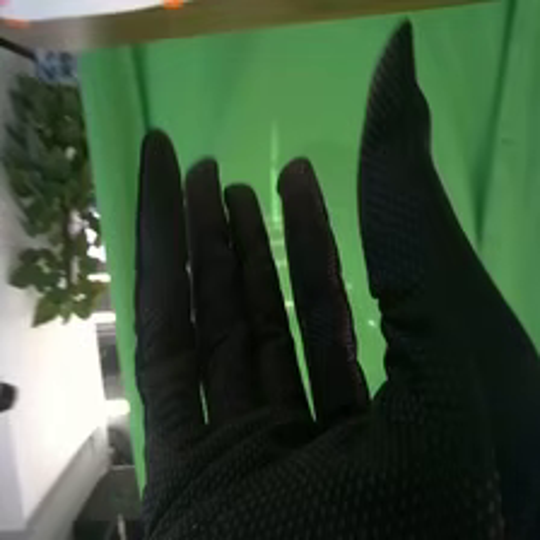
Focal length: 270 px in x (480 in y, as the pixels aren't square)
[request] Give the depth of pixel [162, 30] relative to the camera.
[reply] Around 0.29 metres.
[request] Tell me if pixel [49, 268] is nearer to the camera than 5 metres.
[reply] yes
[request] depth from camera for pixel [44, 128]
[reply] 2.17 metres.
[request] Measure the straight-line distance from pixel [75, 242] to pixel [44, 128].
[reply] That's roughly 0.55 metres.
